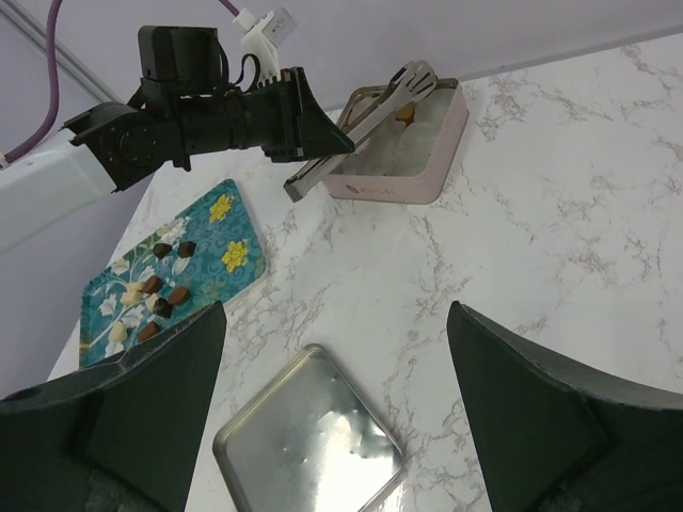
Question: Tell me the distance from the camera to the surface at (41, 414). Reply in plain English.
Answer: Approximately 5.9 cm.

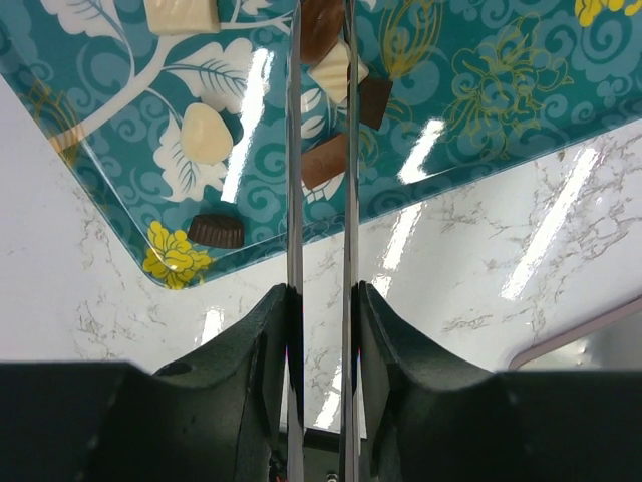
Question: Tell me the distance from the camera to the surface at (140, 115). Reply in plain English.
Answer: Approximately 23.7 cm.

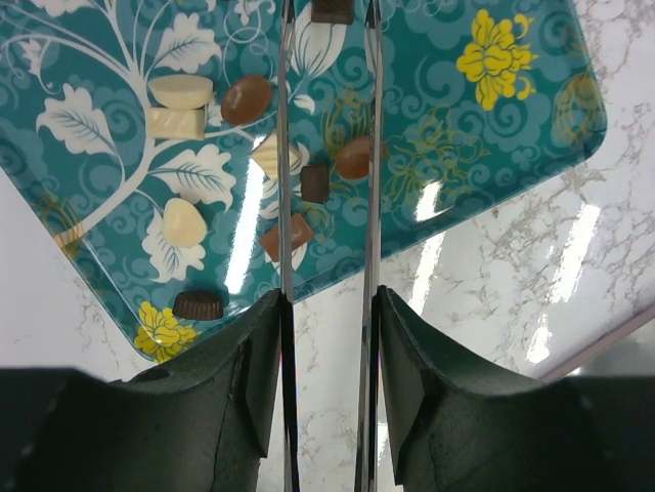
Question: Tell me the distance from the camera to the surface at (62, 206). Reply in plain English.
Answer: Approximately 28.7 cm.

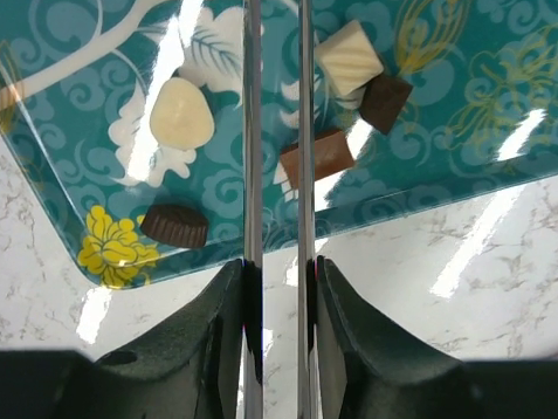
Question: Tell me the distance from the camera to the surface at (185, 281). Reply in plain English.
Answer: Approximately 29.0 cm.

